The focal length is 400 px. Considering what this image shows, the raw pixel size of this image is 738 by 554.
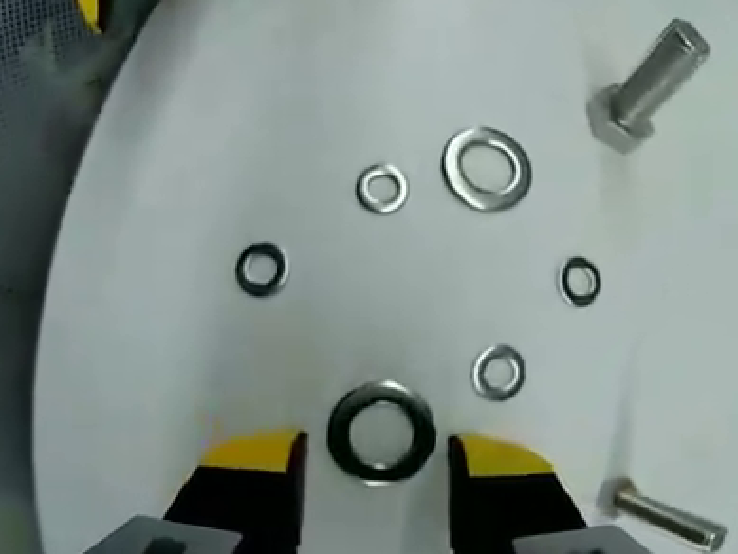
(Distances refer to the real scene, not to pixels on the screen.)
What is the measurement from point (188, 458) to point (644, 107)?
0.723 ft

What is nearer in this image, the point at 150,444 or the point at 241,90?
the point at 150,444

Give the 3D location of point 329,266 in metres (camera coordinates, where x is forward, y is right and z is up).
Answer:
(0.138, -0.014, 0.004)

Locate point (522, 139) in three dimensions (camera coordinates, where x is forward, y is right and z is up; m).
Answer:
(0.149, 0.063, 0.056)

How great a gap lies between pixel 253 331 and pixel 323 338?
24 mm

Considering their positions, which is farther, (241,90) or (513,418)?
(241,90)

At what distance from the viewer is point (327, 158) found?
14.7 centimetres

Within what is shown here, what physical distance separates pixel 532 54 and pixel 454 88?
50 millimetres

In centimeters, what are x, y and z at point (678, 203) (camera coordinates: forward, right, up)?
(14.5, 14.4, 3.2)

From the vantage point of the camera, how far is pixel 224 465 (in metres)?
0.083

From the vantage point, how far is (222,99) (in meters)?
0.154

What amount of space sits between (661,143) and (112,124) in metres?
0.265

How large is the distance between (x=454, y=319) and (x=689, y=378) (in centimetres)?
11.2

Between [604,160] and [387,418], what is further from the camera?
[604,160]

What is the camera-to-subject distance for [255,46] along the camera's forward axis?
0.526 feet

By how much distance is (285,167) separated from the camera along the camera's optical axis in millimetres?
146

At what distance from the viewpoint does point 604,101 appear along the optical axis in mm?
144

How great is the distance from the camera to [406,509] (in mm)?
120

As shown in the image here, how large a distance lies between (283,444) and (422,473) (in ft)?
0.173

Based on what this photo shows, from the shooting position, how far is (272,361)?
131 mm

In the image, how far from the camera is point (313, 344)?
5.21 inches
